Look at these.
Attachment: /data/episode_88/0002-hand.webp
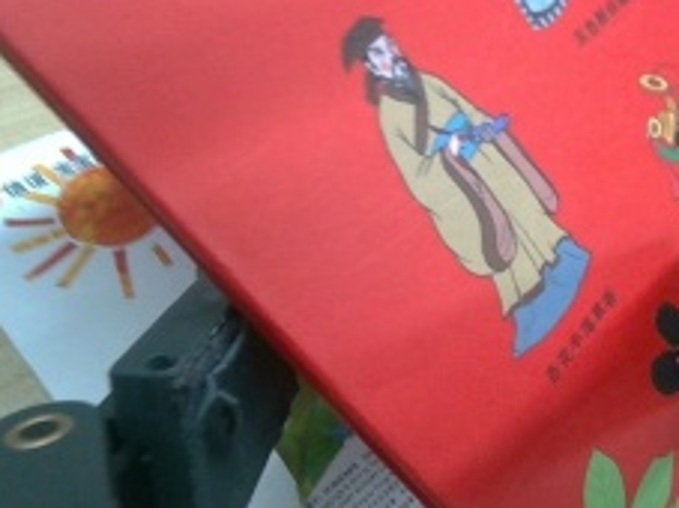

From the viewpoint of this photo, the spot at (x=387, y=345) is 2.9 inches away.
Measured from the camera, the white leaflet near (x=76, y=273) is 5.6 inches away.
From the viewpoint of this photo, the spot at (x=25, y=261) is 5.6 inches away.
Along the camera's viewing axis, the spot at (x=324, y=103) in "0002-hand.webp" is 2.9 inches out.
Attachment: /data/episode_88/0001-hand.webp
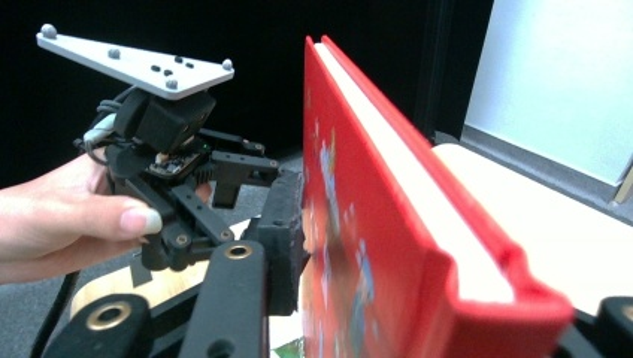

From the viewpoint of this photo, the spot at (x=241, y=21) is 44.3 inches away.
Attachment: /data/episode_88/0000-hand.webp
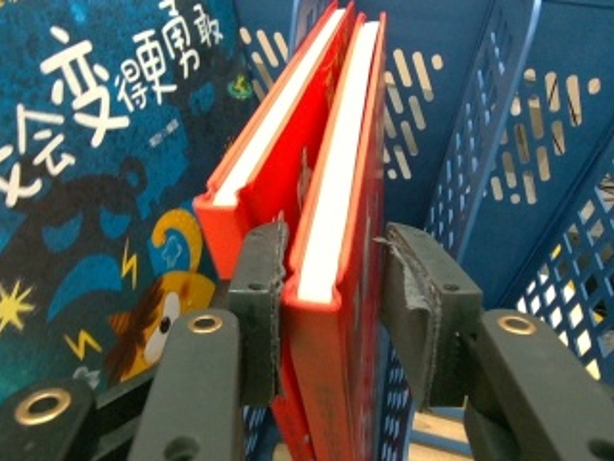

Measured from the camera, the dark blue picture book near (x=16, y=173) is 5.1 inches away.
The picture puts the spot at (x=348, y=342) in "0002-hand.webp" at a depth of 2.8 inches.
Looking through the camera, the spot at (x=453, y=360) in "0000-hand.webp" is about 2.8 inches away.
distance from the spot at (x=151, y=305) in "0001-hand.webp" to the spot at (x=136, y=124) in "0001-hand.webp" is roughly 9.6 inches
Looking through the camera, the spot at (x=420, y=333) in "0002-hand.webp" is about 3.0 inches away.
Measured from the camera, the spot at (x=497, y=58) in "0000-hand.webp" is 7.0 inches away.
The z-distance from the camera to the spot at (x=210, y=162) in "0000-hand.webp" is 9.0 inches.
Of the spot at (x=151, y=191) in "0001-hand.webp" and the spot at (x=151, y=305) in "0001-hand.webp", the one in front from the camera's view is the spot at (x=151, y=191) in "0001-hand.webp".
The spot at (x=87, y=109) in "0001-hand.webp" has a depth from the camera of 39.9 inches.
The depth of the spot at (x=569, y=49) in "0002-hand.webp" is 3.5 inches.
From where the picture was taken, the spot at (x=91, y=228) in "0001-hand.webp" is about 6.8 inches away.
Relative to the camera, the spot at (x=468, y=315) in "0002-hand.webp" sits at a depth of 3.1 inches.
